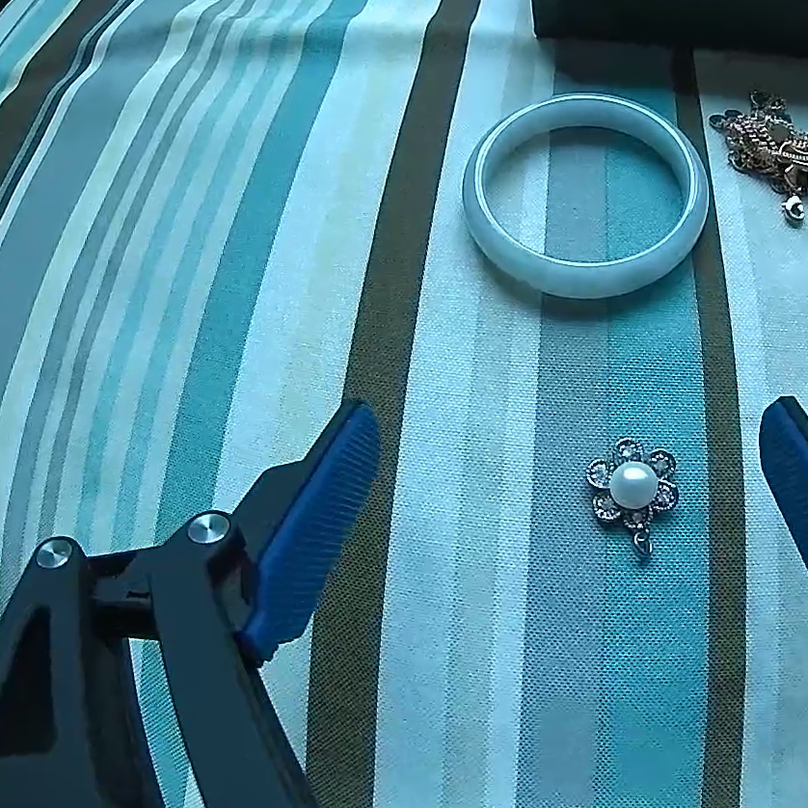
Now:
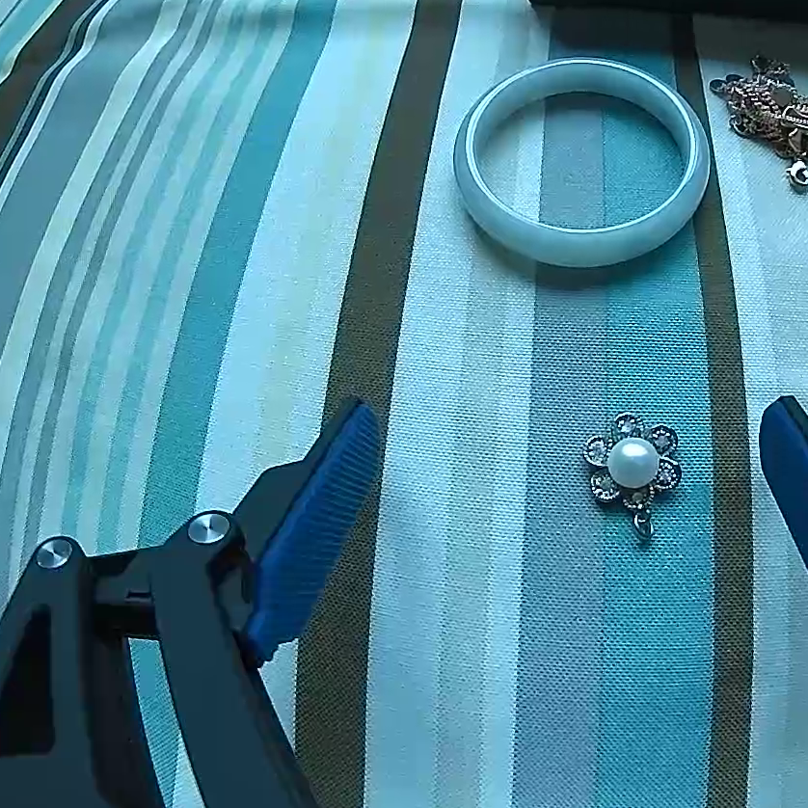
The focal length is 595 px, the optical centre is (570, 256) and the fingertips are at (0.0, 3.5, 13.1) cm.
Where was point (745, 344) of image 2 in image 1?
[740, 373]
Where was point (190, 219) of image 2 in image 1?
[203, 242]
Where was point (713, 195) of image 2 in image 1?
[712, 229]
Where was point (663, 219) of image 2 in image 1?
[664, 253]
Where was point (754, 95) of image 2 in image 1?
[752, 131]
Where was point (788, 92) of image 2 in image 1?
[784, 127]
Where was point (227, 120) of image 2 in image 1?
[238, 145]
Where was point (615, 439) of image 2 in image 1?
[616, 463]
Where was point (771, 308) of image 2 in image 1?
[765, 338]
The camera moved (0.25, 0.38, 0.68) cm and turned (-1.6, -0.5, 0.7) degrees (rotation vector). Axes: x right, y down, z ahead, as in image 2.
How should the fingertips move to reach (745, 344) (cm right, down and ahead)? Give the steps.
In image 1: (740, 373)
Lens distortion: too large to triangulate
Depth ≈ 13.6 cm
Right of the camera ≈ 4.2 cm
Down from the camera ≈ 2.1 cm
From the fingertips = (right, down, depth) − fingertips = (4.2, 2.1, 13.6) − (0.0, 3.5, 13.1) = (4.2, -1.4, 0.5) cm
Between the fingers? maybe
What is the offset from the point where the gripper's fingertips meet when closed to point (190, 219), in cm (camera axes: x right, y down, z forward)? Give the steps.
In image 1: (203, 242)
Lens distortion: too large to triangulate
Depth ≈ 15.6 cm
Right of the camera ≈ -11.7 cm
Down from the camera ≈ -1.2 cm
From the fingertips = (right, down, depth) − fingertips = (-11.7, -1.2, 15.6) − (0.0, 3.5, 13.1) = (-11.7, -4.7, 2.5) cm
Between the fingers? no
